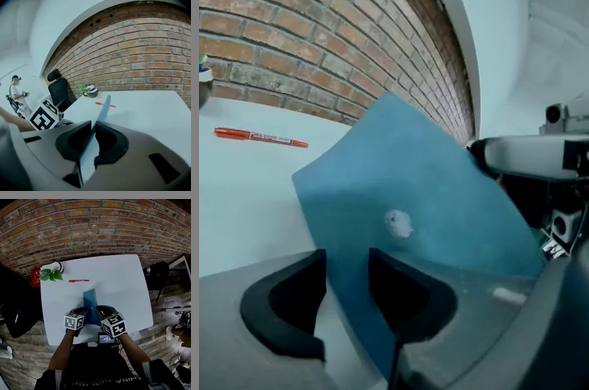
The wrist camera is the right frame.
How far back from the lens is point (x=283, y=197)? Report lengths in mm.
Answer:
~118 millimeters
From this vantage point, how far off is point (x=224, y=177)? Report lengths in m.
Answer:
~0.078 meters
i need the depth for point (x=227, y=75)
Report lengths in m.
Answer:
~0.130 meters
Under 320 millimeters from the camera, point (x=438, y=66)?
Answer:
no
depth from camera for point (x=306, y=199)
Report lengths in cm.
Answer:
~13.0 centimeters
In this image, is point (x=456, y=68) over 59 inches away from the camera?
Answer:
no
